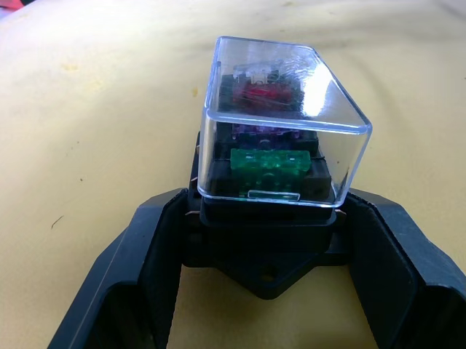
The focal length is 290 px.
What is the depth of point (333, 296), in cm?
9.0
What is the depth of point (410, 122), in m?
0.144
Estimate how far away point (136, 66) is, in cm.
22.4
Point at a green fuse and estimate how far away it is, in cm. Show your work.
Location: (274, 171)
Edge pixels: (232, 172), (305, 173)
Apparent span = √((305 - 232)² + (173 - 172)²) = 73 px
Real span ≈ 1.9 cm
Depth = focal length · real span / apparent span = 290 · 1.9 / 73 = 7.5 cm
